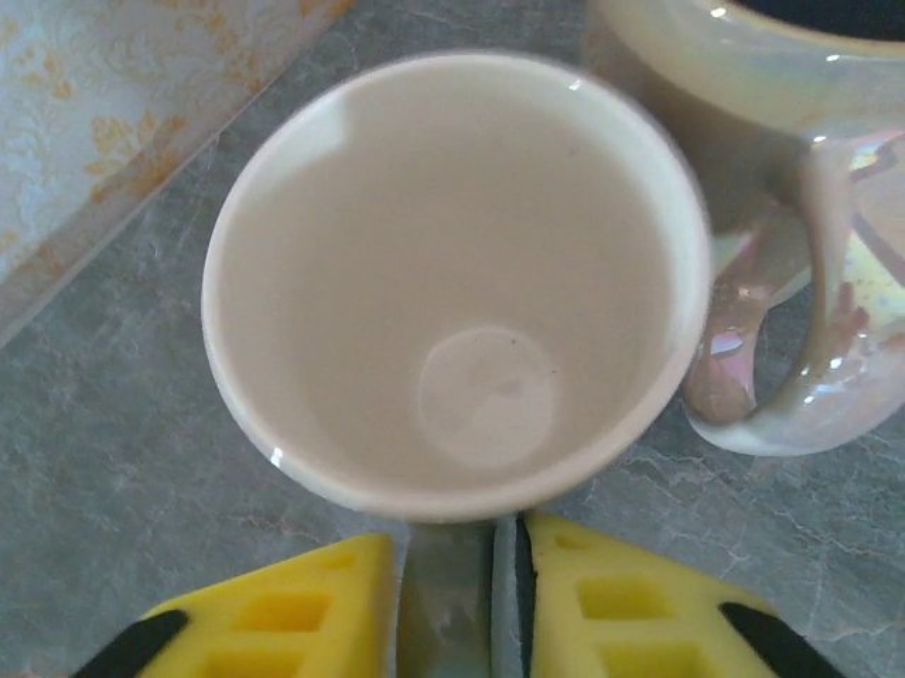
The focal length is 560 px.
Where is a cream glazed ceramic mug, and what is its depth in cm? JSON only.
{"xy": [453, 283], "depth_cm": 13.2}
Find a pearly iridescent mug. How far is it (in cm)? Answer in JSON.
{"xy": [762, 143], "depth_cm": 9.0}
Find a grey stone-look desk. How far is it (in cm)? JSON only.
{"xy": [127, 465], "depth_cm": 19.8}
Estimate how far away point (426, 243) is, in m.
0.12
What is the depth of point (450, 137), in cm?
10.7
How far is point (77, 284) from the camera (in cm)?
22.5
